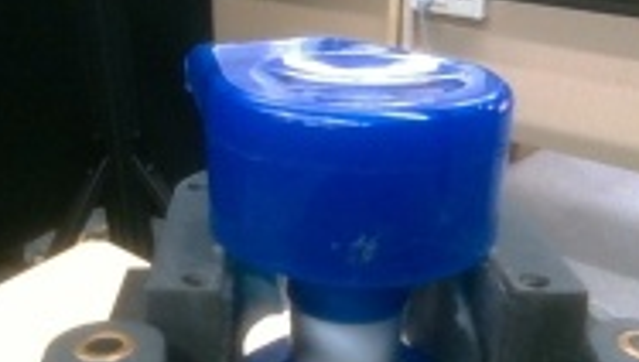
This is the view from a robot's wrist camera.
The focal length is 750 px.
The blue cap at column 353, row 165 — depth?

8 cm

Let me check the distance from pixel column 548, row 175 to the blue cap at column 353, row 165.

216 cm

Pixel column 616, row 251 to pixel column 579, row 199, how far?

24 cm

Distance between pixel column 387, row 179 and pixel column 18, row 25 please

145 cm

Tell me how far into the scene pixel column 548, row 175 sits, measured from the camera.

214 cm

